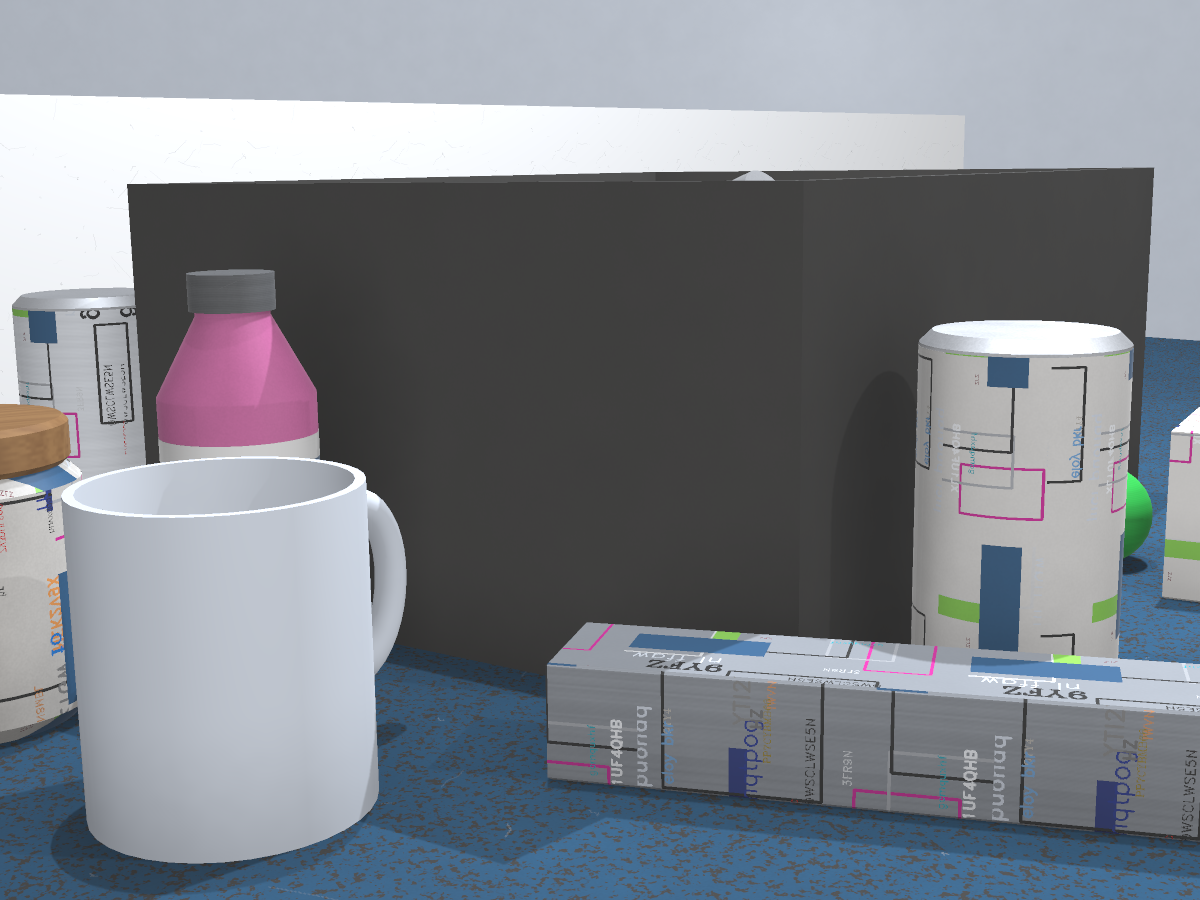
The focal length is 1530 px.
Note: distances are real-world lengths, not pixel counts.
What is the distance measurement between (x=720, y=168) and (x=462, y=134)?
0.300 metres

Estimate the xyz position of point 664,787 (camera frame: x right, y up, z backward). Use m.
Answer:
(0.018, -0.096, -0.436)

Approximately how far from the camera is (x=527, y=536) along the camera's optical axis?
0.531 meters

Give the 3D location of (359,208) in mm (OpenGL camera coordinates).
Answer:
(-86, 86, -550)

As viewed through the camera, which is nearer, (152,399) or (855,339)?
(855,339)

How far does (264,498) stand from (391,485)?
4.29 inches

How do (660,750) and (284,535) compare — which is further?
(660,750)

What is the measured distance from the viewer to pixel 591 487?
0.513 meters

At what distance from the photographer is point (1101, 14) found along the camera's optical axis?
341.6cm

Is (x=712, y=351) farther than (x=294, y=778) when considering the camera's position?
Yes

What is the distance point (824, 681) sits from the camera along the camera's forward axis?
0.421 m

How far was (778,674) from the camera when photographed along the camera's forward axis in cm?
42.7

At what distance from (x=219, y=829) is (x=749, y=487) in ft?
0.617

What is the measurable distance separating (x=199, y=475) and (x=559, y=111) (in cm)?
82.8

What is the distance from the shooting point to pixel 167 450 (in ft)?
1.728

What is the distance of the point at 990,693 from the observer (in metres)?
0.409

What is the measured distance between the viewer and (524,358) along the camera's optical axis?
0.519 metres
